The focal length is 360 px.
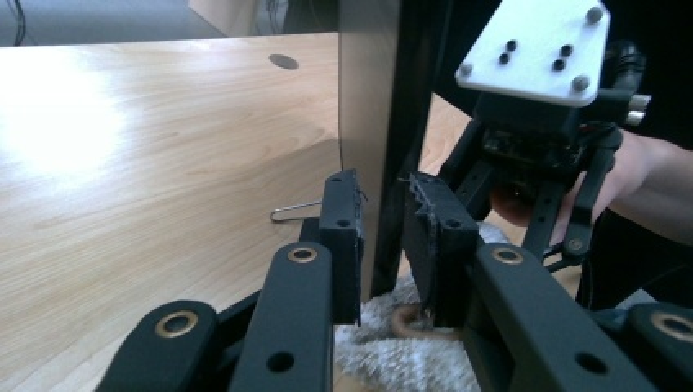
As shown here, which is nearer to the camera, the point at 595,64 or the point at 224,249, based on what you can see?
the point at 595,64

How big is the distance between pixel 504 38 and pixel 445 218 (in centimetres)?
10.3

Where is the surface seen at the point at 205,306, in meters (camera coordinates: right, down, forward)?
(-0.025, 0.020, 0.063)

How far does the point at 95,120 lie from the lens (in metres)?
0.336

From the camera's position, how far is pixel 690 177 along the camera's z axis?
24.5 centimetres

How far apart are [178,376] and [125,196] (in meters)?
0.287

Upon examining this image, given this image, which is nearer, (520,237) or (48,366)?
(48,366)

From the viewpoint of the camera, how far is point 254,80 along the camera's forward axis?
492 mm

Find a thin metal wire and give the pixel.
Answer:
[293, 211]

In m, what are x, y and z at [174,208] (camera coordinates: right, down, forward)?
(-0.144, 0.010, 0.296)

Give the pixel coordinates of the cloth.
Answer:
(384, 350)

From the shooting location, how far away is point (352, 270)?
0.081 meters

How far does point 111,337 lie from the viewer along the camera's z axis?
21.4 centimetres

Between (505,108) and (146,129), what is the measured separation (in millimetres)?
331

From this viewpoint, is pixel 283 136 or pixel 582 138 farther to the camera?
pixel 283 136

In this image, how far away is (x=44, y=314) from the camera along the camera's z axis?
0.211m

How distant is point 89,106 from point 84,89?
0.033 meters

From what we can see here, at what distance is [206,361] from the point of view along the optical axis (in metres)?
0.055

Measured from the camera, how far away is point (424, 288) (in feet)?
0.285
